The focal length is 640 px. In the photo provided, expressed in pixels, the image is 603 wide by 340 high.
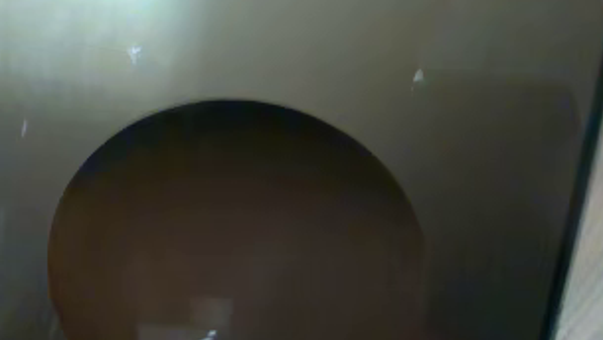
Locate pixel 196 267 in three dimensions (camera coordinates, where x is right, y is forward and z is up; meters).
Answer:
(-0.013, 0.077, -0.012)

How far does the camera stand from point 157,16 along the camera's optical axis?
67 mm

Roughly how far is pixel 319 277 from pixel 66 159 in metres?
0.033

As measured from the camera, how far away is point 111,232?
0.075 metres

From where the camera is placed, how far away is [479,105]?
0.236 feet

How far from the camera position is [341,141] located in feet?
0.238

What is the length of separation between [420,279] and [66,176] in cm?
4.4

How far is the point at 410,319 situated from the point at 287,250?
0.018 m

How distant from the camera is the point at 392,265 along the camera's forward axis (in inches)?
3.05

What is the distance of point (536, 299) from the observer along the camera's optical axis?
7.9 centimetres

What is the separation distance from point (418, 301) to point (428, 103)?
0.024 m

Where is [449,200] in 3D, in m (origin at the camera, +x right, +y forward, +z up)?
(0.017, 0.075, -0.004)

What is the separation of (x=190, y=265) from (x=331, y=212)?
0.018 m

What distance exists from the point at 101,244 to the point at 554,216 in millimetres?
53

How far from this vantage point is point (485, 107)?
72 millimetres

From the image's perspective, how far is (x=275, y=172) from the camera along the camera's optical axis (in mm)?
73

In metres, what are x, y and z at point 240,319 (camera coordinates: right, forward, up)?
(-0.008, 0.079, -0.019)

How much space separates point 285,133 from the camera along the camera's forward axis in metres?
0.072
